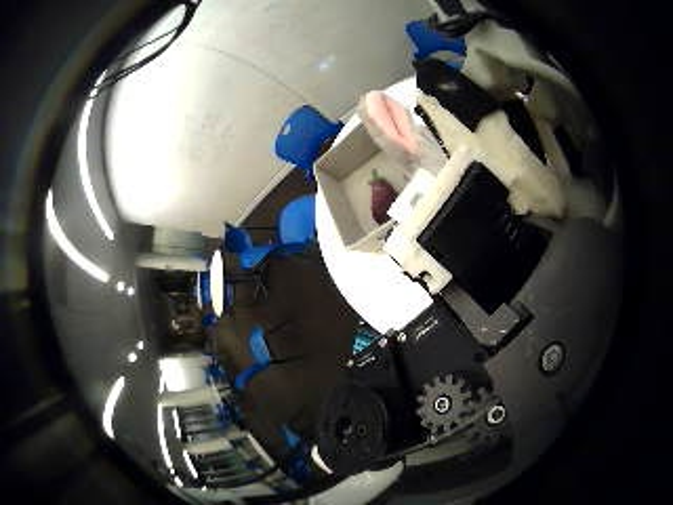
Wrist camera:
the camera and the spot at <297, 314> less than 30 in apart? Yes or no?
No
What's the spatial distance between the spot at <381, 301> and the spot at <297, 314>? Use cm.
168.7 cm
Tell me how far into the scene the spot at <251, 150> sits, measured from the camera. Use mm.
1755 mm
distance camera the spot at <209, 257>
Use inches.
170.2 in
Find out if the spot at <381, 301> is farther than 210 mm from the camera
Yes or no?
Yes
